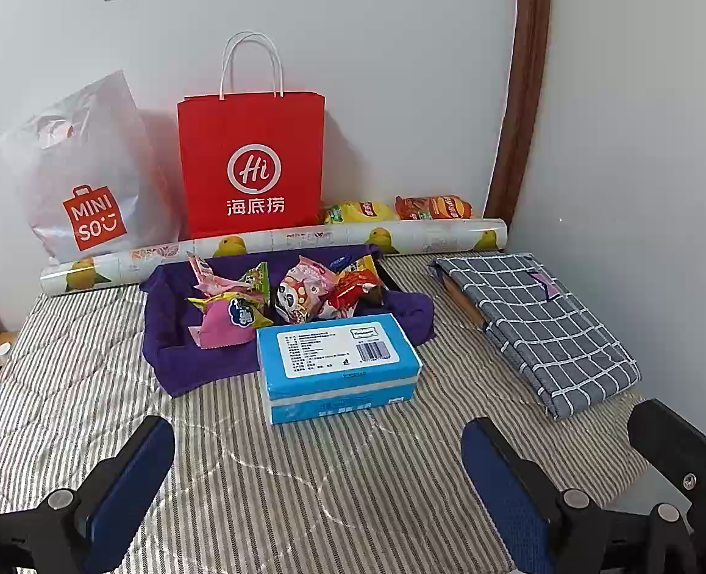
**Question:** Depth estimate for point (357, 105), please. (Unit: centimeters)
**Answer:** 66.4

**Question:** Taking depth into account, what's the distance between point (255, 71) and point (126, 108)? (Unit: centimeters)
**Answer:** 23.5

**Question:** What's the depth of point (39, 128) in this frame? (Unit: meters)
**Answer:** 0.349

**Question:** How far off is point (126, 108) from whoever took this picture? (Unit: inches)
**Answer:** 17.0

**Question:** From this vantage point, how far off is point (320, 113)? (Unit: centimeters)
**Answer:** 54.3

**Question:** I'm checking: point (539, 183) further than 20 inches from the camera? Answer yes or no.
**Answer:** Yes.

